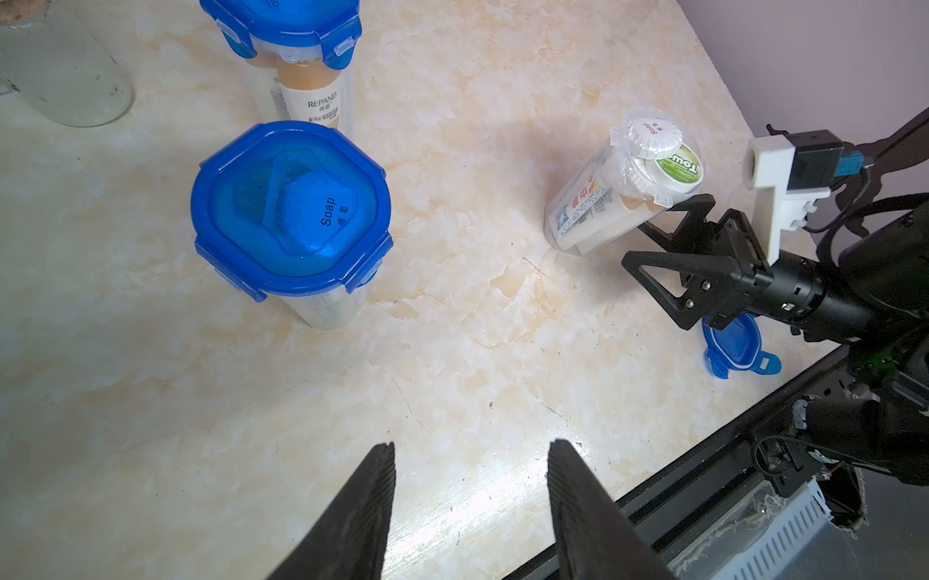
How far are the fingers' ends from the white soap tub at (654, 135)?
about 0.262 metres
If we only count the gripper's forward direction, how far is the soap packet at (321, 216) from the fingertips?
about 0.090 metres
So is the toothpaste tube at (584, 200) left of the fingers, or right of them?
right
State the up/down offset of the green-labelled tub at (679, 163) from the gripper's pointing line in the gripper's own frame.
up by 0.048 metres
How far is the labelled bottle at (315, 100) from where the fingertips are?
about 0.243 metres
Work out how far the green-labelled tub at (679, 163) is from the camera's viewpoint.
about 0.255 metres
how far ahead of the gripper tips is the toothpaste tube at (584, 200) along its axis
about 0.244 metres
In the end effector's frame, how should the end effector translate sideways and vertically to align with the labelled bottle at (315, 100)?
left by 0.109 metres, then up by 0.090 metres
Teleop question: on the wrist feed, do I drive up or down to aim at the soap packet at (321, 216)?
up
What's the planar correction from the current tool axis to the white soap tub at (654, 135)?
right by 0.144 metres, then up by 0.067 metres
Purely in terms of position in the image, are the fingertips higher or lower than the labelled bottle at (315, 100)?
lower
